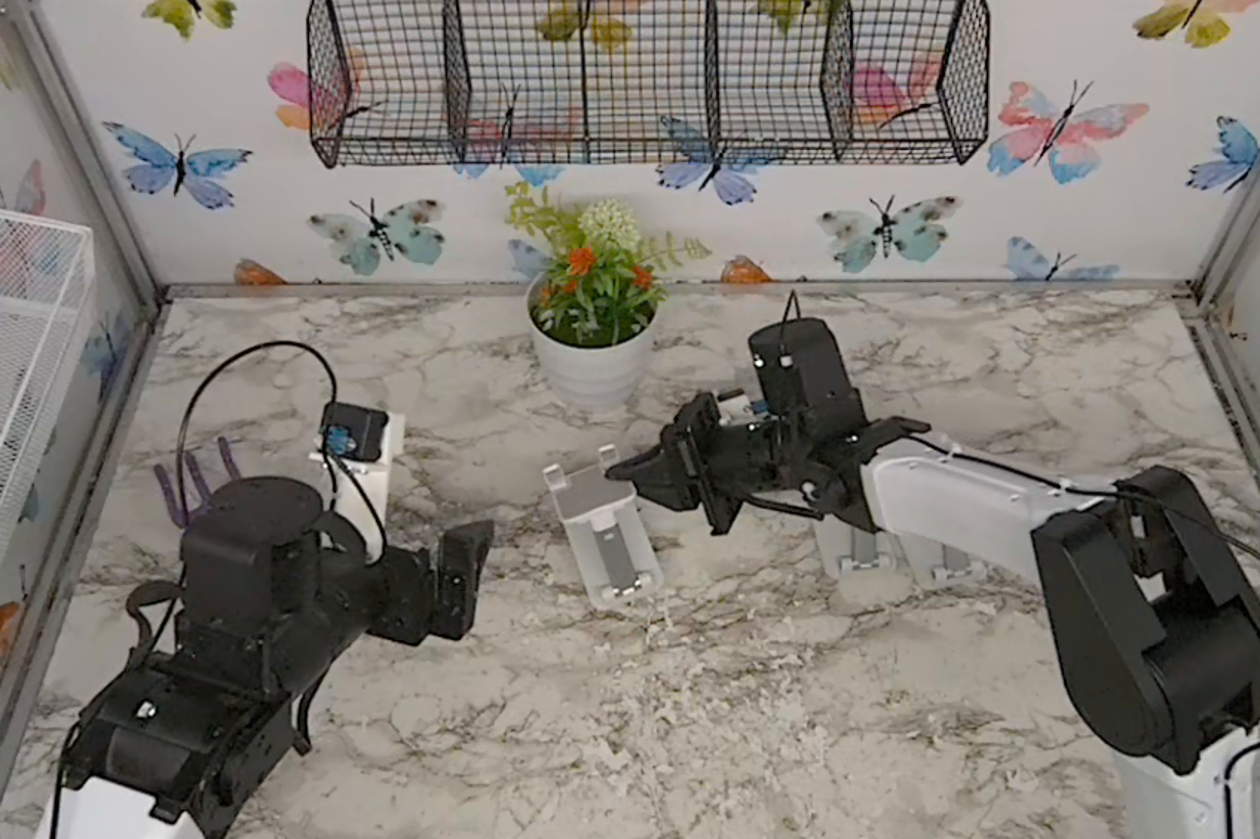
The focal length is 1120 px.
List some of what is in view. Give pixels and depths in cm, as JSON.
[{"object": "green artificial plant", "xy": [602, 287], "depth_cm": 98.3}, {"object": "white flower pot", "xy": [581, 379], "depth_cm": 108.2}]
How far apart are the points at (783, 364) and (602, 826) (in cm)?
38.8
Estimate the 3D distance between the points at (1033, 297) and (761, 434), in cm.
52.6
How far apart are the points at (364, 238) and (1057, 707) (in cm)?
82.8
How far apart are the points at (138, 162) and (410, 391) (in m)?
0.36
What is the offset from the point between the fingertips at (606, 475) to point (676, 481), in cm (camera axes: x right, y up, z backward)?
5.6, 0.0, 6.1
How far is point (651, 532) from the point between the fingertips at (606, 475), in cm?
12.5
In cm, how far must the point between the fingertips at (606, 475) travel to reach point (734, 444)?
12.8
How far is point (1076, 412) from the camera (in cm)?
113.4
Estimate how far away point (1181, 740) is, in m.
0.56
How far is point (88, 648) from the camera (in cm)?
96.8
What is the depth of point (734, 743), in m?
0.91
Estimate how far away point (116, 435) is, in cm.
117.3
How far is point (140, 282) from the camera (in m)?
1.23
